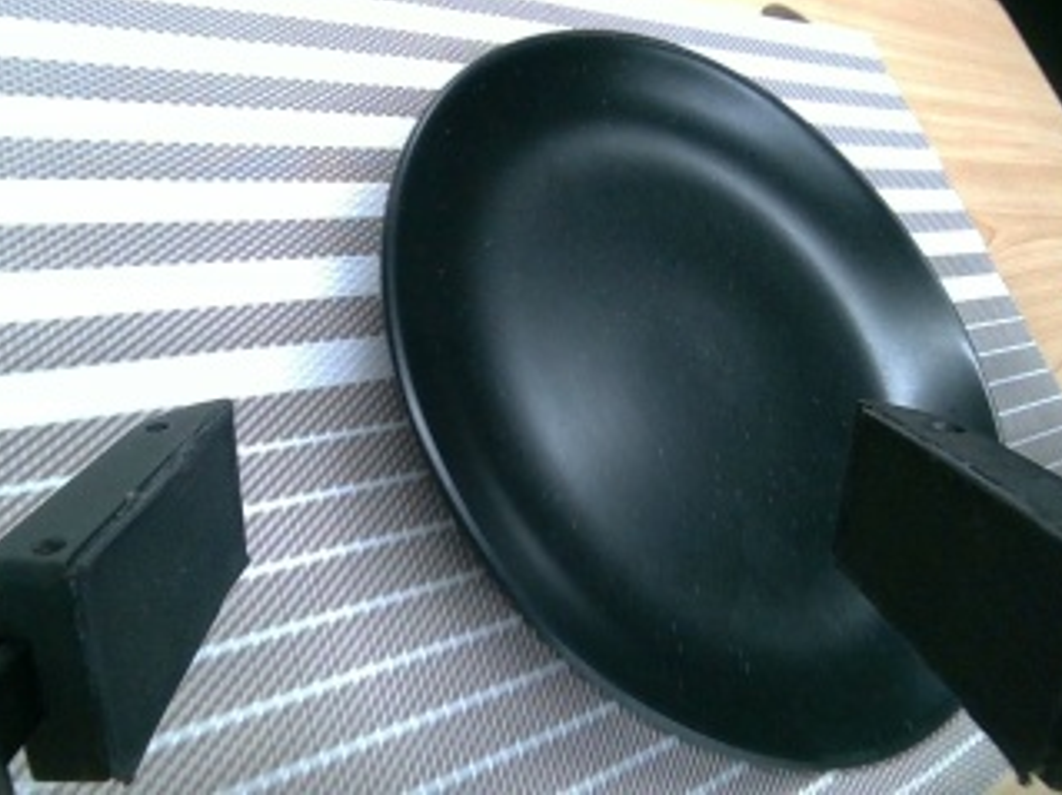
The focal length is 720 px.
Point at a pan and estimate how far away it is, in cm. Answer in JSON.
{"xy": [664, 287], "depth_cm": 21.7}
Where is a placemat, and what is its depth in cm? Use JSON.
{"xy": [81, 171], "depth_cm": 15.8}
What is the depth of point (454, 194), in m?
0.180
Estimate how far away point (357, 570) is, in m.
0.154
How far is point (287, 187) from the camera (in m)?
0.179
